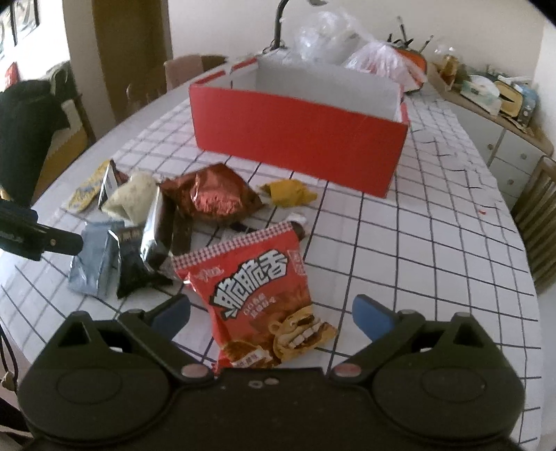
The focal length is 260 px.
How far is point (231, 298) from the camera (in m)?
0.171
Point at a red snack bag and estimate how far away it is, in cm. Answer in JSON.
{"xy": [261, 295], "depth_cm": 17.8}
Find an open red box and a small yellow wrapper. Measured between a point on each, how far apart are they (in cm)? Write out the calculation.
Open red box: at (295, 139), depth ≈ 29.0 cm
Small yellow wrapper: at (290, 193), depth ≈ 27.8 cm
Gap across the image ≈ 6.8 cm
Depth gap = 29.0 − 27.8 = 1.2 cm
Straight-line distance = √(gap across the image² + depth gap²) = √(6.8² + 1.2²) = 6.9 cm
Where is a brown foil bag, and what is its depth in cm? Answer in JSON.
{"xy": [212, 194], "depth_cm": 23.0}
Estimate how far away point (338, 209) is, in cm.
29.1
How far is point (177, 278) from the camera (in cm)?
22.3
